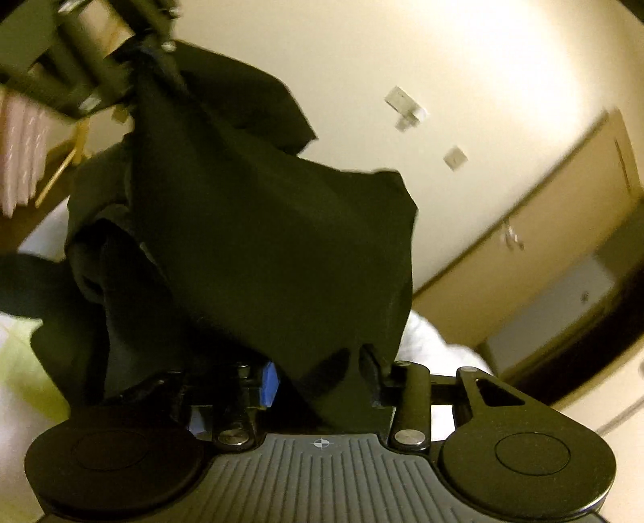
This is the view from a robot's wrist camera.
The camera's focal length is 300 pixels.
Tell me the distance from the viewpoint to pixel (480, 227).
Roughly 5.0 feet.

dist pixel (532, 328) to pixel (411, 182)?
Around 6.0 feet, point to point.

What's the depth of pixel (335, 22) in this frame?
It's 3.0 feet away.

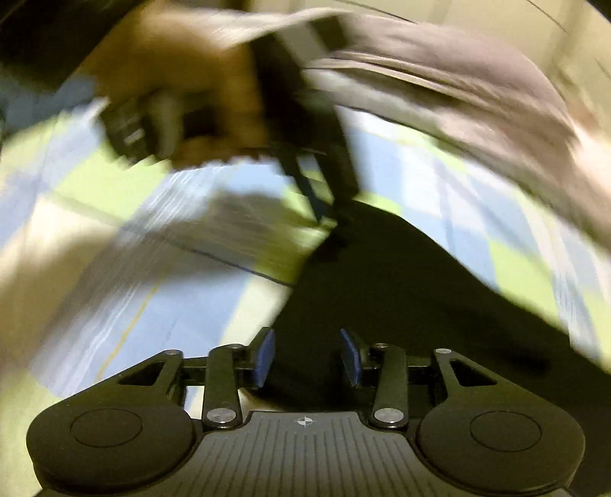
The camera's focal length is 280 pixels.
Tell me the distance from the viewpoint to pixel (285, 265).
Roughly 0.8 feet.

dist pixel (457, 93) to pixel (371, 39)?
Around 0.6 feet, point to point.

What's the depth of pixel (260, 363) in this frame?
It's 0.3 feet away.

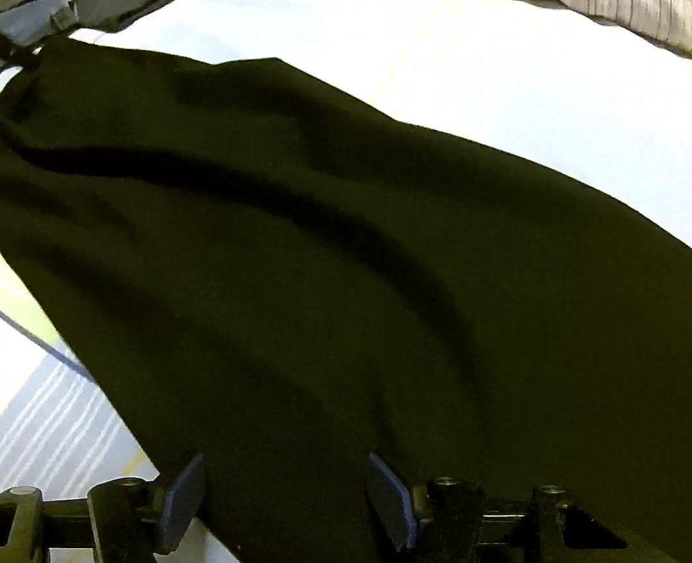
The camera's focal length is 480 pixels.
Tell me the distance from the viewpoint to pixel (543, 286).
Roughly 0.6 feet.

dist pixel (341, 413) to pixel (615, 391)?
Around 0.3 feet, point to point.

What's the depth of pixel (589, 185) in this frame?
It's 0.7 feet away.

